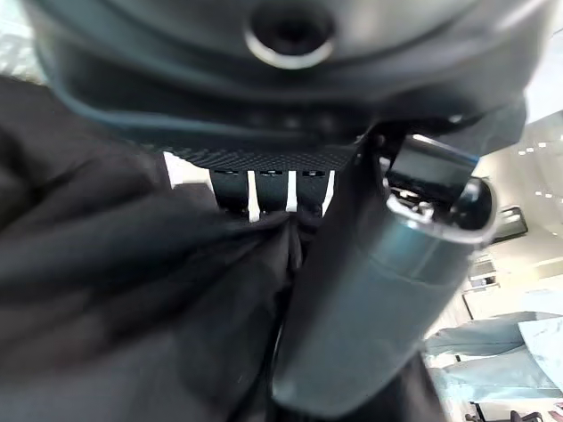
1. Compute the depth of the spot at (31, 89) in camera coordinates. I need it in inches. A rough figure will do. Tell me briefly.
The range from the camera to the spot at (31, 89) is 7 inches.
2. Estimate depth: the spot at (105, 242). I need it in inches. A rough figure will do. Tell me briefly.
Relative to the camera, the spot at (105, 242) sits at a depth of 5 inches.
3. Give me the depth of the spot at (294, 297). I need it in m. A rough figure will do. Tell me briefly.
From the lens, the spot at (294, 297) is about 0.08 meters away.
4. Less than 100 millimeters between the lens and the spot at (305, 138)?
yes
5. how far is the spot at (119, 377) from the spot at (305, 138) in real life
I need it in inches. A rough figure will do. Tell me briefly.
distance from the spot at (305, 138) to the spot at (119, 377) is roughly 4 inches
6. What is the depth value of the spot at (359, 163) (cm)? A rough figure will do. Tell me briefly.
The distance from the camera to the spot at (359, 163) is 7 centimeters.
